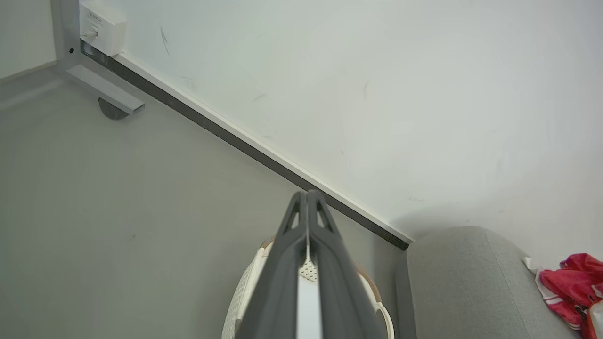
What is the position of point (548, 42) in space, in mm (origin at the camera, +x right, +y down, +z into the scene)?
(493, -274, 429)

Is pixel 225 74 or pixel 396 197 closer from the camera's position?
pixel 225 74

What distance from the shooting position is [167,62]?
2.000 feet

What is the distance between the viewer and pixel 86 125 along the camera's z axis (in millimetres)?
519

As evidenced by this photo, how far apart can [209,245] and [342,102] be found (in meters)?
0.474

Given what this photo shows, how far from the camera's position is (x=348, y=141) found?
0.659 meters

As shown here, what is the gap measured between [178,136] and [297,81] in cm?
36.9

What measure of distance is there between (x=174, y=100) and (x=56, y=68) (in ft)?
0.844

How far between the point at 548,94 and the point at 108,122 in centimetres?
103.3

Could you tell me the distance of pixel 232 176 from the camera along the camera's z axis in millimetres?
671

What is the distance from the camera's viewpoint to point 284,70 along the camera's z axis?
22.37 inches

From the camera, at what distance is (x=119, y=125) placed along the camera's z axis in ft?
1.852

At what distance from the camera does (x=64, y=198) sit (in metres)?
0.417

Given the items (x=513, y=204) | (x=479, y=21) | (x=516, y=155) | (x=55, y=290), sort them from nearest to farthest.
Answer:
(x=55, y=290), (x=479, y=21), (x=516, y=155), (x=513, y=204)

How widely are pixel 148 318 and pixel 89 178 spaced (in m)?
0.310

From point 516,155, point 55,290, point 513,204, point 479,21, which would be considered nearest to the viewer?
point 55,290

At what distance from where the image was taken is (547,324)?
0.422 m

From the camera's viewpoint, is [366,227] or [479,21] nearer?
[479,21]

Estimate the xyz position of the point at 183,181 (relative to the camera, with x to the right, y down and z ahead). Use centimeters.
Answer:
(-30.2, 0.5, 57.7)

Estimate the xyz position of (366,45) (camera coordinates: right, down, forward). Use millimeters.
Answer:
(141, -294, 501)

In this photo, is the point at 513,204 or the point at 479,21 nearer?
the point at 479,21

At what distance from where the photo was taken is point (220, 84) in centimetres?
62.2

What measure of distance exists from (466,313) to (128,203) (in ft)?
2.499
